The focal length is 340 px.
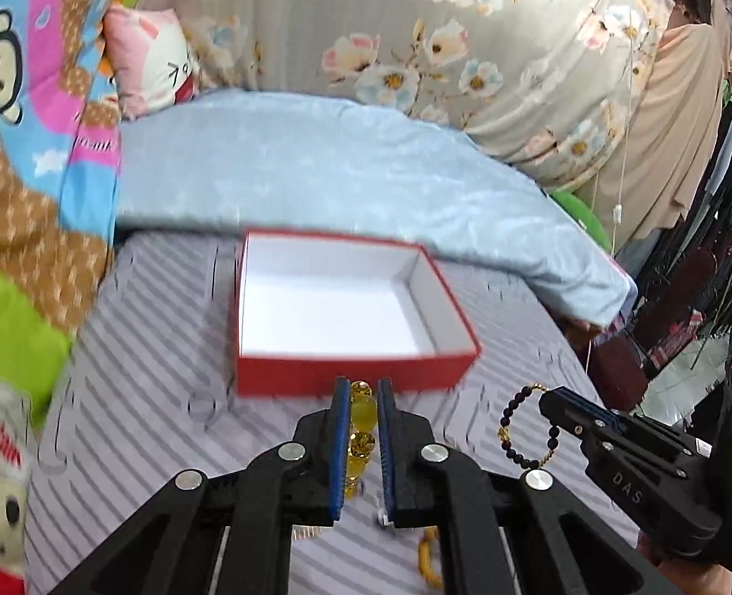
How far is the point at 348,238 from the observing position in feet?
1.361

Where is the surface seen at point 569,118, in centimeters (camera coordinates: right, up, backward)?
(79.2, 69.2, -100.3)

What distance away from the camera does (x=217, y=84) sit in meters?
0.913

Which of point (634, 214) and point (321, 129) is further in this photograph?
point (634, 214)

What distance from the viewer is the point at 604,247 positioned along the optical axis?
0.970 metres

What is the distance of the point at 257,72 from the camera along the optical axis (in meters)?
0.918

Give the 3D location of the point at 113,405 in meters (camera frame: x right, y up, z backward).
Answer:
(-0.225, -0.096, -0.228)

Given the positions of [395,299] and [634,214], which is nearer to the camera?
[395,299]

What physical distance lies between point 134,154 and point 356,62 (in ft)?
2.639

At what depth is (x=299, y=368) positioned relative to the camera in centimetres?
26.5

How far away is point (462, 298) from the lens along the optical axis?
486 mm

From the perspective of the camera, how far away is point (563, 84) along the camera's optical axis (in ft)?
3.079

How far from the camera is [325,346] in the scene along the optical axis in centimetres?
35.7

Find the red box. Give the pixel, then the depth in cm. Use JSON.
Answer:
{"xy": [352, 364], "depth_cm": 27.6}

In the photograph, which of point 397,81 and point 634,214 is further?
point 634,214

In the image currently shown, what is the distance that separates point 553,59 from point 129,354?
4.832 ft

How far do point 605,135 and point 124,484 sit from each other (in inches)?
63.53

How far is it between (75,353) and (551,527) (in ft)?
1.260
